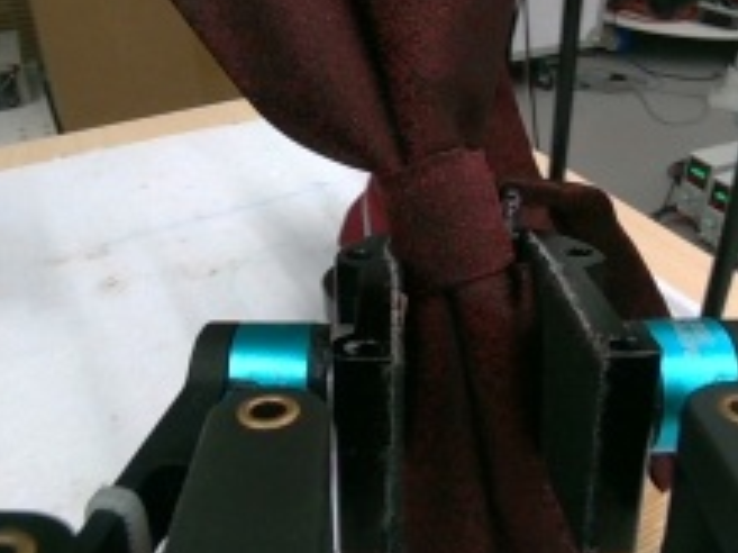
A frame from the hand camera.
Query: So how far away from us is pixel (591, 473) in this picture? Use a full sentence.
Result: The range from the camera to pixel (591, 473) is 8.1 centimetres.
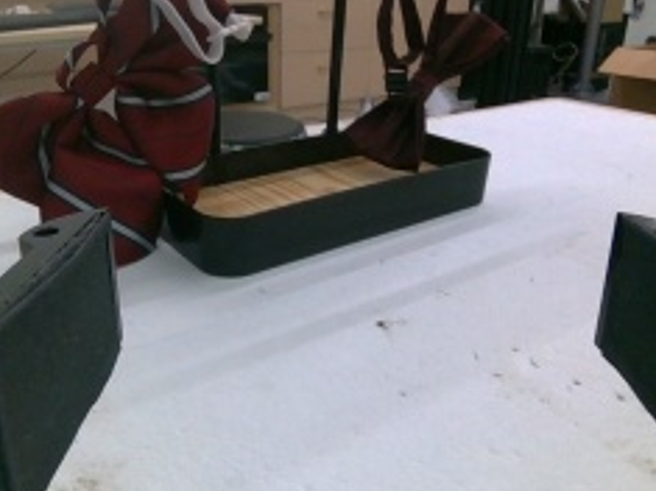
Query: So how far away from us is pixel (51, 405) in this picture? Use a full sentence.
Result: The range from the camera to pixel (51, 405) is 7.3 centimetres.
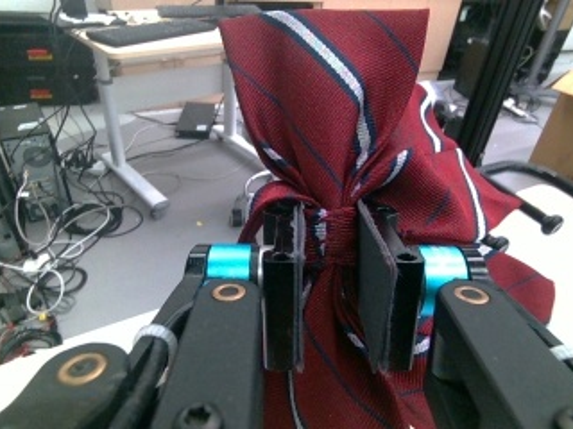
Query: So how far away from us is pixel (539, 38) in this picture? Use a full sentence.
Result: The range from the camera to pixel (539, 38) is 305.9 centimetres.
